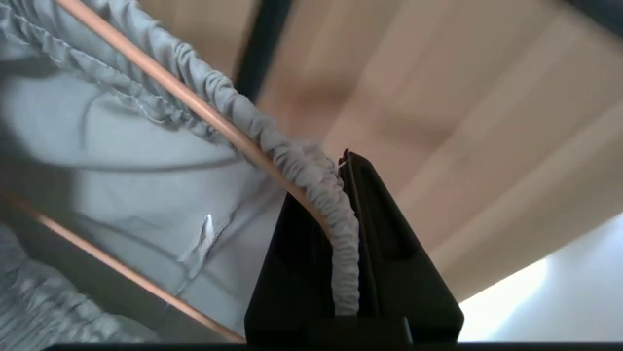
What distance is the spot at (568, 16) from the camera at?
41 centimetres
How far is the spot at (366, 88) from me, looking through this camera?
45 centimetres
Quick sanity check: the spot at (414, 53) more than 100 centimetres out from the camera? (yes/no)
no
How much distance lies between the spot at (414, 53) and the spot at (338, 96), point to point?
11 centimetres
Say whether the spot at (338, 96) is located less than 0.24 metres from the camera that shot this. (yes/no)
no
